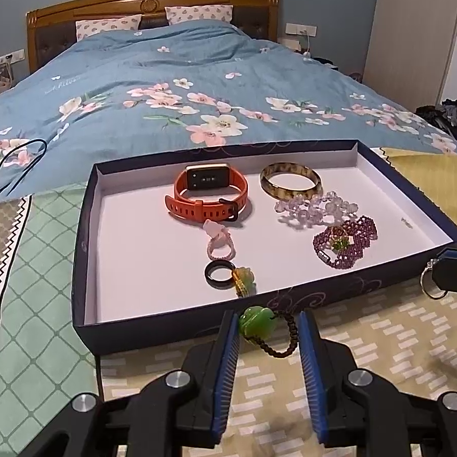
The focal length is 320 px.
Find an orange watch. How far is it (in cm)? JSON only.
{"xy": [202, 176], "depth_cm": 28.5}
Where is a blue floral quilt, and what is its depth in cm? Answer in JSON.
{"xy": [123, 93], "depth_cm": 65.1}
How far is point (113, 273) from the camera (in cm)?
20.9
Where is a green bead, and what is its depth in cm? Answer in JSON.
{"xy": [256, 324], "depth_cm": 11.8}
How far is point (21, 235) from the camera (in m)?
0.225
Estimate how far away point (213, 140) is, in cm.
51.9
